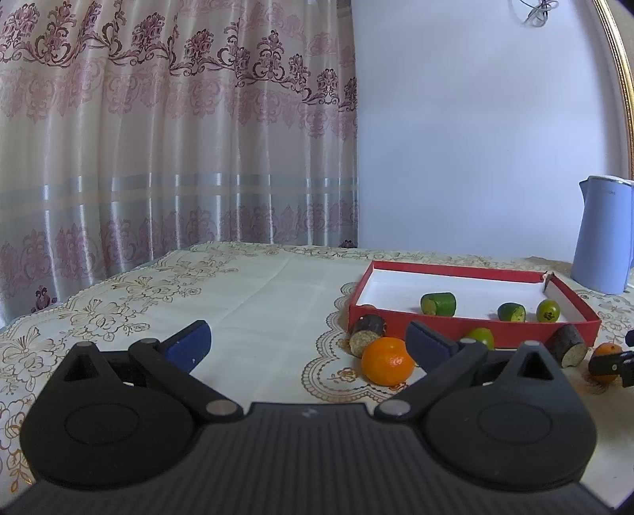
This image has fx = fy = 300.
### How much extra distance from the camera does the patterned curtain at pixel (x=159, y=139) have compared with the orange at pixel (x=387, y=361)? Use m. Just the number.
0.481

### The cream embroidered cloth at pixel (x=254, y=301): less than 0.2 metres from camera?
no

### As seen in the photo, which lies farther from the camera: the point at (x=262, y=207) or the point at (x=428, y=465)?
point at (x=262, y=207)

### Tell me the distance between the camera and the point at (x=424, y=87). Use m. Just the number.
1.056

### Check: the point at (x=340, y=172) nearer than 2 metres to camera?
yes

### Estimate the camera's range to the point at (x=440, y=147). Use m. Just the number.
1.084

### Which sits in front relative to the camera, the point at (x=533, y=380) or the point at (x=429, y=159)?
point at (x=533, y=380)

